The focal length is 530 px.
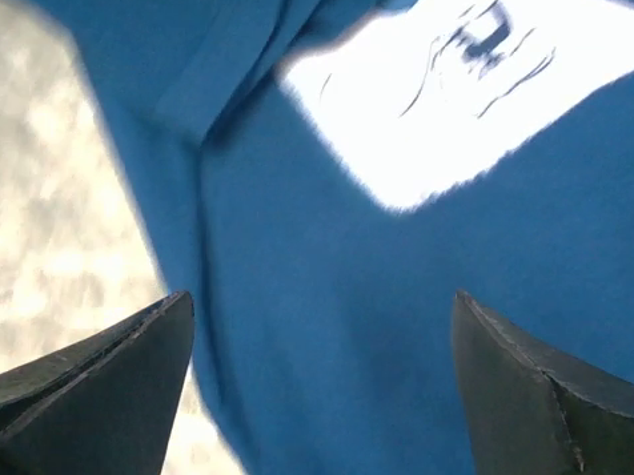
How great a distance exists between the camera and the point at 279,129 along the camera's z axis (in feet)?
0.757

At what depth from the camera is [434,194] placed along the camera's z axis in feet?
0.729

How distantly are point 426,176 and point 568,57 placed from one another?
0.073 m

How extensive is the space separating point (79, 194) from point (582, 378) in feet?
0.774

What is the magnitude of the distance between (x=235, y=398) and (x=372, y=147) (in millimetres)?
134

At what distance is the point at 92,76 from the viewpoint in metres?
0.244

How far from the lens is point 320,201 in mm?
231

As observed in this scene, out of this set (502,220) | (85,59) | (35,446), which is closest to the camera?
(35,446)

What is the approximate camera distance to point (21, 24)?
249 millimetres

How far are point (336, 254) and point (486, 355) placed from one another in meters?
0.127

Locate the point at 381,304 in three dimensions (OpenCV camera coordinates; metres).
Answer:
(0.029, 0.030, 0.232)

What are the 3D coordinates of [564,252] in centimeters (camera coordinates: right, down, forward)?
(10.4, 0.6, 21.5)

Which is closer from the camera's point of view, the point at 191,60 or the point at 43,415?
the point at 43,415

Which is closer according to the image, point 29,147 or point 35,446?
point 35,446

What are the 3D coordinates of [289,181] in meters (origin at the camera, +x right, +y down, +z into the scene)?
(-0.012, -0.025, 0.233)

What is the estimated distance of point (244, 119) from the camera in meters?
0.233

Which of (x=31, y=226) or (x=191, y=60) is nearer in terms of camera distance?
(x=191, y=60)

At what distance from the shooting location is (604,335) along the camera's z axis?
21.5cm

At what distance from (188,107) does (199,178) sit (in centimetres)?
3.2

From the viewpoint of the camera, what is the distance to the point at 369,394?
23.8cm

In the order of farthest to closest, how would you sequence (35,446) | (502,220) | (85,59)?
1. (85,59)
2. (502,220)
3. (35,446)

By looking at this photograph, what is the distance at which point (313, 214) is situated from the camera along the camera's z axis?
0.764 ft

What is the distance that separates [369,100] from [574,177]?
0.298 ft
